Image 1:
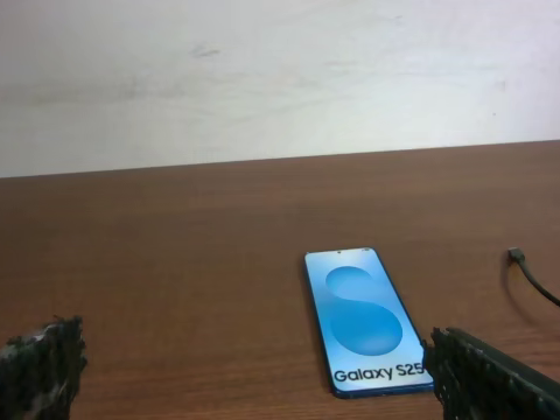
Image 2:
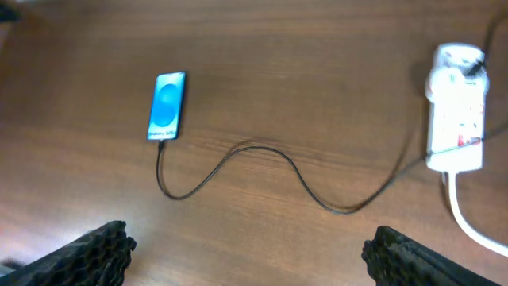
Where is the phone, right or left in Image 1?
right
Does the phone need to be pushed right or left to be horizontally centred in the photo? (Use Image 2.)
right
